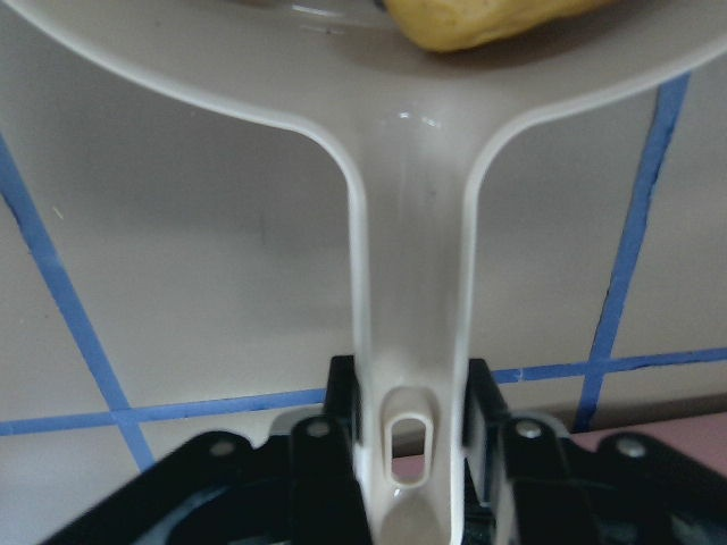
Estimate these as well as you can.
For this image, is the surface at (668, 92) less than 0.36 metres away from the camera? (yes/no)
Yes

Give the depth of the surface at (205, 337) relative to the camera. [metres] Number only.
0.220

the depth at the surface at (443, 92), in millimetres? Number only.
145

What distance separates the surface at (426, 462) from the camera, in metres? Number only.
0.156

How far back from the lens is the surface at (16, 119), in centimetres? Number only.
16.6

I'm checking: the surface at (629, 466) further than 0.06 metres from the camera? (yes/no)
Yes

